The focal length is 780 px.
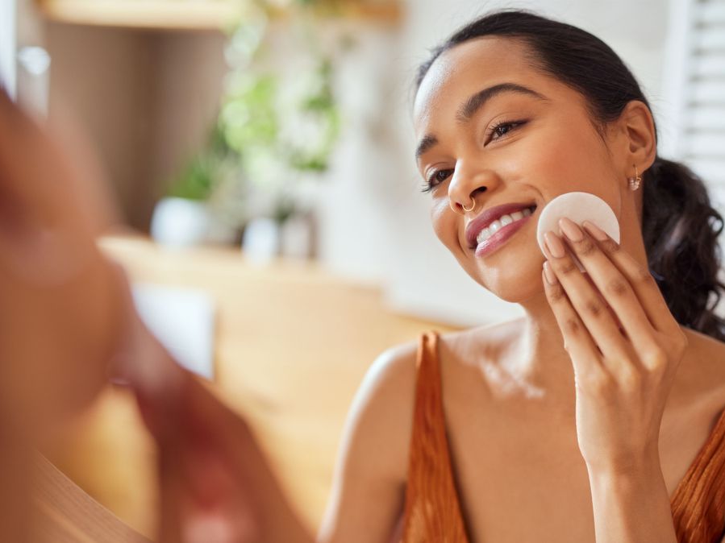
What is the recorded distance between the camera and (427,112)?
0.80m

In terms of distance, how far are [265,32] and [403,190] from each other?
0.62 metres

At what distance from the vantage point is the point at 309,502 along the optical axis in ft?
6.21

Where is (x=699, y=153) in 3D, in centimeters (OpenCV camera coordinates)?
(52, -18, 119)

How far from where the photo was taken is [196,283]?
6.71ft

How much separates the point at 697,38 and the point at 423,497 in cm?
80

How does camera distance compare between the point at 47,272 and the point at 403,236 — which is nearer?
the point at 47,272

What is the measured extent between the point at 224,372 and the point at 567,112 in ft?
4.79

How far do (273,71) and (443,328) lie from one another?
91 cm

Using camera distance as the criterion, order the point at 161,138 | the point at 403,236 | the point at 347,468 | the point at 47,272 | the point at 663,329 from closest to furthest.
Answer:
the point at 47,272 → the point at 663,329 → the point at 347,468 → the point at 403,236 → the point at 161,138

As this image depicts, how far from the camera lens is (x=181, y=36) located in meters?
2.41

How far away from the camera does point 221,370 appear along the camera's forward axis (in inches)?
80.6

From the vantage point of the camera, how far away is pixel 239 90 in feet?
6.47

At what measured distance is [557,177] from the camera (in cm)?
73

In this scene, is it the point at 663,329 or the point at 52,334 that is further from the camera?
the point at 663,329

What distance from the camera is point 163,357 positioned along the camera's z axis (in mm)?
252

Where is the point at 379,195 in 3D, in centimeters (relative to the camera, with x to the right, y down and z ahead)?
(4, -18, 185)

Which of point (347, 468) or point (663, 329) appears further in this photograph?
point (347, 468)

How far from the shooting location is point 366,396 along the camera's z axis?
3.11ft

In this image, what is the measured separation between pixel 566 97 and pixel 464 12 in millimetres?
740

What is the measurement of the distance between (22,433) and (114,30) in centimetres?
238

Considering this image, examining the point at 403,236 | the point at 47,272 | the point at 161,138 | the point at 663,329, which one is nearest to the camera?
the point at 47,272

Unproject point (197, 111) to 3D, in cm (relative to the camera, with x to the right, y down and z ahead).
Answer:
(-50, -48, 237)
